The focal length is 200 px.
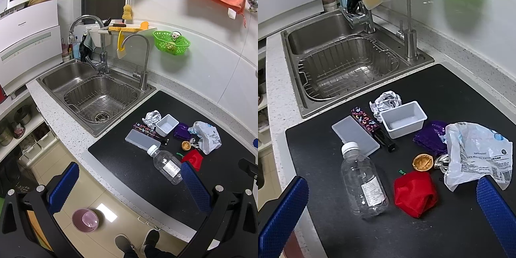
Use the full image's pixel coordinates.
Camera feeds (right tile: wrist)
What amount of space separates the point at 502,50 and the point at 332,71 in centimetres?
61.6

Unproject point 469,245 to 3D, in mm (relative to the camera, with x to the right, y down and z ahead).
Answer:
(123, 179, 254)

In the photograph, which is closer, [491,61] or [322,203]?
[322,203]

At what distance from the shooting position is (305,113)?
459 millimetres

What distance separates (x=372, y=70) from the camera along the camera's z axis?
758mm

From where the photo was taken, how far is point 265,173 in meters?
1.32

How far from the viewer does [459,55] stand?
51.5 cm

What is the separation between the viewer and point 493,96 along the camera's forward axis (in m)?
0.44

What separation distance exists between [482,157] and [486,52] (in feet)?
0.95

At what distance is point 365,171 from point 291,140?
0.20 meters

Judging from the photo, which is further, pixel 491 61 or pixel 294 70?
pixel 294 70

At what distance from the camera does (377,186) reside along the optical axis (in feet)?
1.05

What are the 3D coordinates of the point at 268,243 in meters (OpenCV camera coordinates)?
(-0.050, 0.048, 0.064)

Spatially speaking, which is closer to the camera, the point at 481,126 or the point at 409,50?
the point at 481,126

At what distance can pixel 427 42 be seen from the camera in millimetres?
616

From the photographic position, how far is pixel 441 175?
337mm

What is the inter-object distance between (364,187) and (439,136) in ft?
0.55
